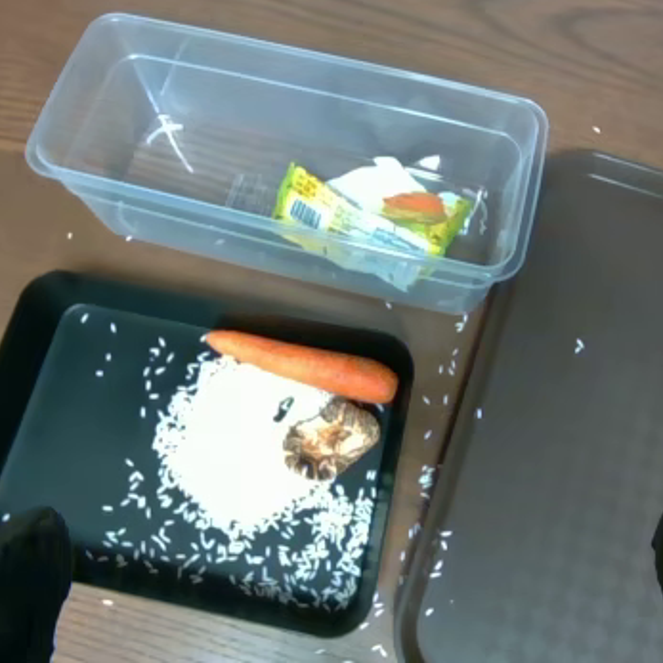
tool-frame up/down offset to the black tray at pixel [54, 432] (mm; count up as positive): -182
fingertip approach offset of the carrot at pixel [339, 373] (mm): 283
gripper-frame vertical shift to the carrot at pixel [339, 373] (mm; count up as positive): -141
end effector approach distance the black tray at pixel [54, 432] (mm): 272
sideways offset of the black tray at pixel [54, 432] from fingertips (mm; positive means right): -213
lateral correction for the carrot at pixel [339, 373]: left
